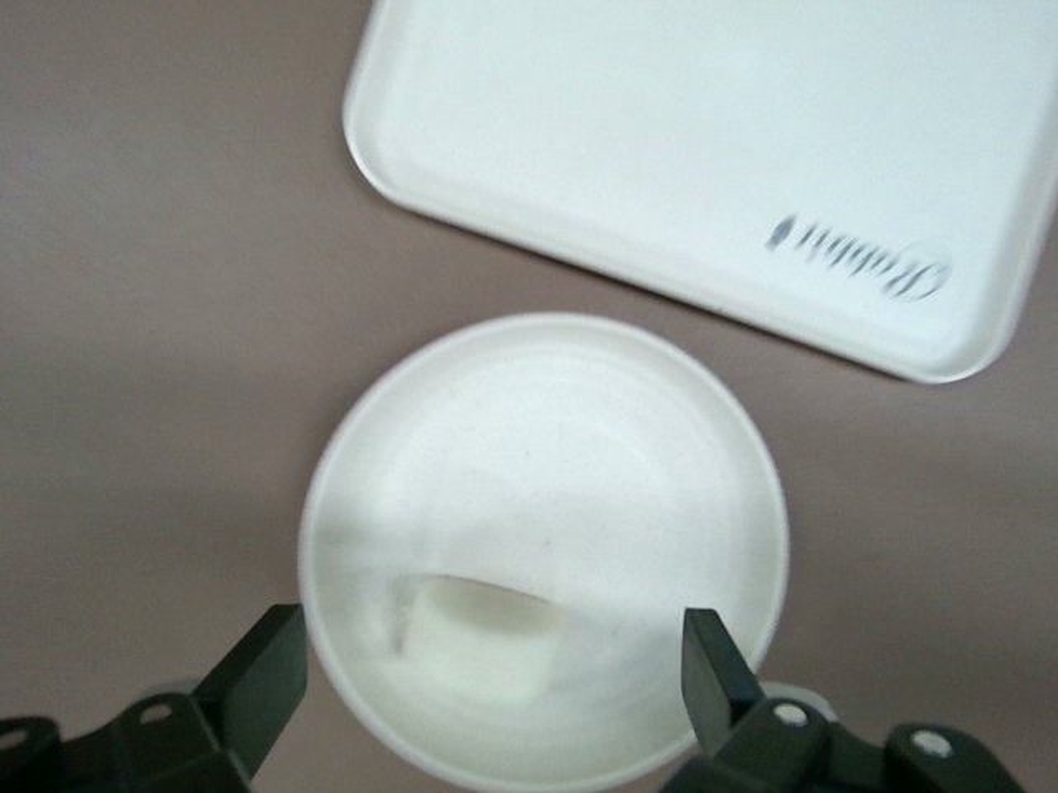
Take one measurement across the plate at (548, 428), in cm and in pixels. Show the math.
Actual span: about 20.6 cm
Edge pixels: (298, 553), (787, 553)
Span in pixels = 787 - 298 = 489 px
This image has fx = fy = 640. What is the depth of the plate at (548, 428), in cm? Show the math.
Distance from the camera = focal length * actual span / span in pixels = 640 * 20.6 / 489 = 27.0 cm
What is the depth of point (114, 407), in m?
0.266
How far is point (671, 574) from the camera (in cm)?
28.8
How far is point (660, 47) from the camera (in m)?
0.273
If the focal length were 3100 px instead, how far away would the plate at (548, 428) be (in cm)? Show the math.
Distance from the camera = focal length * actual span / span in pixels = 3100 * 20.6 / 489 = 130.6 cm
